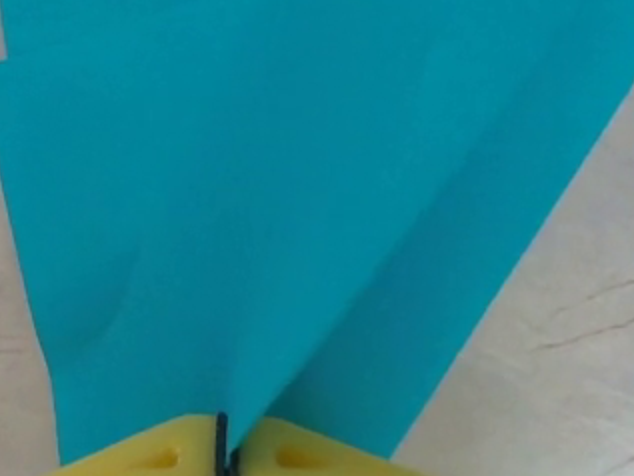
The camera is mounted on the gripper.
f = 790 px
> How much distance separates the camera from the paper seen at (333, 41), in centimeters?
Around 10.0 centimeters.
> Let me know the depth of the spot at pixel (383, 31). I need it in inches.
Looks like 4.0 inches.
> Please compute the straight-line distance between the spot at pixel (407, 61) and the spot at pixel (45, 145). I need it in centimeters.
I get 4.8 centimeters.
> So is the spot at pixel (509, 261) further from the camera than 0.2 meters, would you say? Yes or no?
No.
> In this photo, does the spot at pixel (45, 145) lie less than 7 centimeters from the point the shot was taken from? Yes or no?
No.
